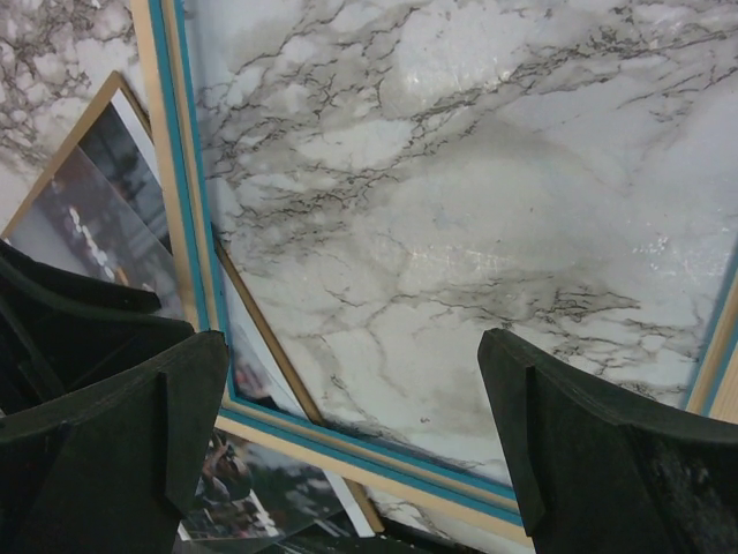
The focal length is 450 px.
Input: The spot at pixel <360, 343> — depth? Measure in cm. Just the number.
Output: 31.2
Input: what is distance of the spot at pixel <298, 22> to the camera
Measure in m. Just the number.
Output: 0.250
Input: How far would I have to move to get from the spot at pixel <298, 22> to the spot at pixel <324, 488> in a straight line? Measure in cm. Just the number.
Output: 34.3
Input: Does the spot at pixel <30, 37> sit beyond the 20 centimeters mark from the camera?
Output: yes
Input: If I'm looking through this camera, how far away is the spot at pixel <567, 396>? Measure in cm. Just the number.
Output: 8.7
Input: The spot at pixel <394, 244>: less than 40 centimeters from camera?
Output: yes
